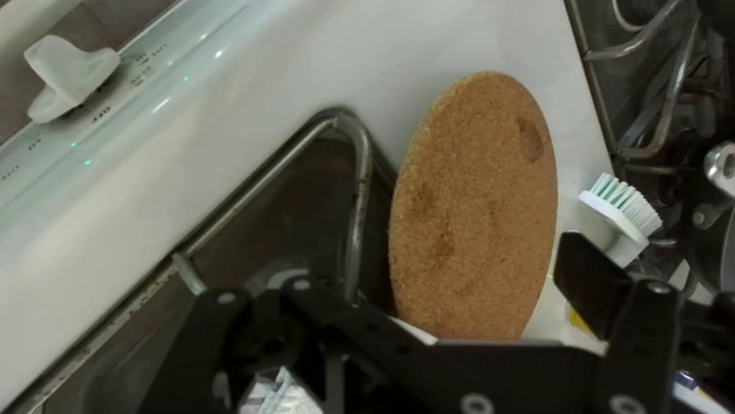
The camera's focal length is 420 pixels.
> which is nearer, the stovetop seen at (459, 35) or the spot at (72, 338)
spot at (72, 338)
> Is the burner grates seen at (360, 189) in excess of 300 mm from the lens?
No
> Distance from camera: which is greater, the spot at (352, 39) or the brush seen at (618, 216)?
brush seen at (618, 216)
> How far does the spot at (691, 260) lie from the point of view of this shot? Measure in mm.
387
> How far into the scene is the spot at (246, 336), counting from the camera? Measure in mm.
106
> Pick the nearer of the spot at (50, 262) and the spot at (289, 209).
spot at (50, 262)
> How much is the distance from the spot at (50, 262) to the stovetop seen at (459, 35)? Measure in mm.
227
